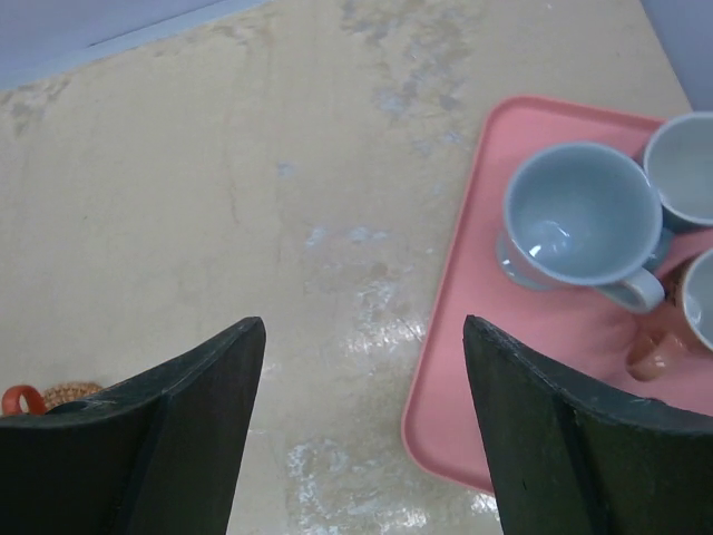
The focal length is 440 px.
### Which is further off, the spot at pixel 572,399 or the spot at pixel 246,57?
spot at pixel 246,57

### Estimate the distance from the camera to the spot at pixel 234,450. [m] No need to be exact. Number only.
0.12

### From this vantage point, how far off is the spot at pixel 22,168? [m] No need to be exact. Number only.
0.42

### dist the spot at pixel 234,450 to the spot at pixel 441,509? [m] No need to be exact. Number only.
0.25

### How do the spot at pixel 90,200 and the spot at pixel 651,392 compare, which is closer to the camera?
spot at pixel 651,392

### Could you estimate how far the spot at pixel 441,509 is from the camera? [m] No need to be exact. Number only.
0.31

